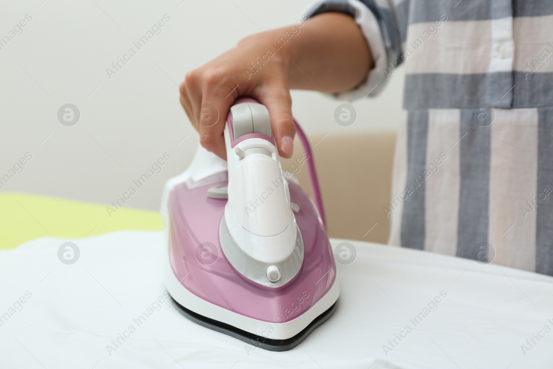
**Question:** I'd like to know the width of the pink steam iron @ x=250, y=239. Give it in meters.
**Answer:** Approximately 0.110 m.

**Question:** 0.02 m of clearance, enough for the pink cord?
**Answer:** Yep.

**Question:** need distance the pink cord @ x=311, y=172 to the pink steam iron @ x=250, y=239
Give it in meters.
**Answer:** Approximately 0.212 m.

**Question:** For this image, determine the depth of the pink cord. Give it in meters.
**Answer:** Approximately 0.561 m.

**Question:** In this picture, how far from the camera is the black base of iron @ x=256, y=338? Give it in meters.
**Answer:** Approximately 0.348 m.

